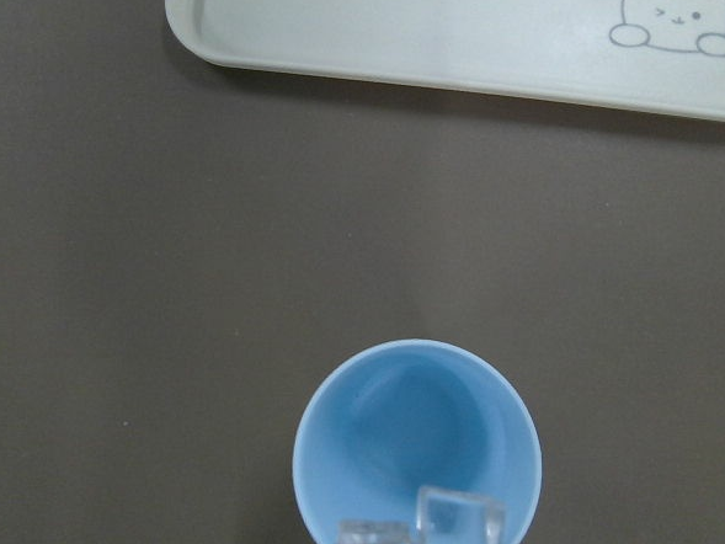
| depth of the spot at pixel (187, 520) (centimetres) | 25.6 |
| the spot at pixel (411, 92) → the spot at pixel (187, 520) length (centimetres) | 22.4 |
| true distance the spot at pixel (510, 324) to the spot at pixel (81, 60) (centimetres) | 24.8 |
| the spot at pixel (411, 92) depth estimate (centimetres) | 27.6 |
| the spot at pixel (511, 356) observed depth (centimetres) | 25.9 |
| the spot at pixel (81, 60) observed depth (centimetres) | 28.7 |
